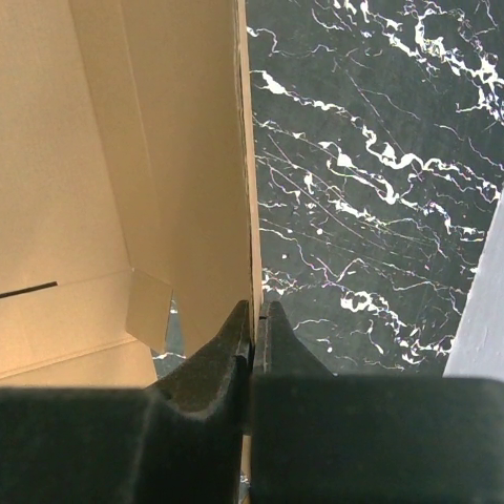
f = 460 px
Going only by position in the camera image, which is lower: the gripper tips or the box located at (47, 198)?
The gripper tips are lower in the camera image.
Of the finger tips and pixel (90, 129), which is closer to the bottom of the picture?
The finger tips are closer to the bottom edge than pixel (90, 129).
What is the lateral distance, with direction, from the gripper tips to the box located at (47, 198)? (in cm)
Roughly 16.4 centimetres left for the box located at (47, 198).
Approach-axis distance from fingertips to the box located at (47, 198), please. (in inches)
6.6 inches more.
